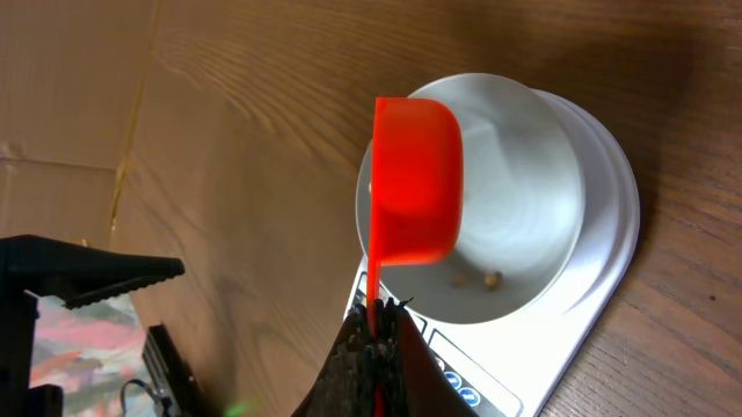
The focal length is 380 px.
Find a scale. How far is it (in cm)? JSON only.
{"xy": [503, 357], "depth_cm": 22.0}
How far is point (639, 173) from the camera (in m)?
0.198
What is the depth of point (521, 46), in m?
0.244
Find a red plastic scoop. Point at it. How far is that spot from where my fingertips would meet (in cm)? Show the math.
Where the fingertips would meet: pixel (366, 344), depth ≈ 9.5 cm
Red plastic scoop: pixel (419, 152), depth ≈ 10.5 cm
Ahead = object depth − fingertip depth = 10.5 − 9.5 = 1.0 cm
Right of the fingertips ≈ 1.5 cm
Down from the fingertips ≈ -5.0 cm
Distance = √(ahead² + right² + down²) = √(1.0² + 1.5² + (-5.0)²) = 5.3 cm
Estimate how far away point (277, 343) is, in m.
0.403
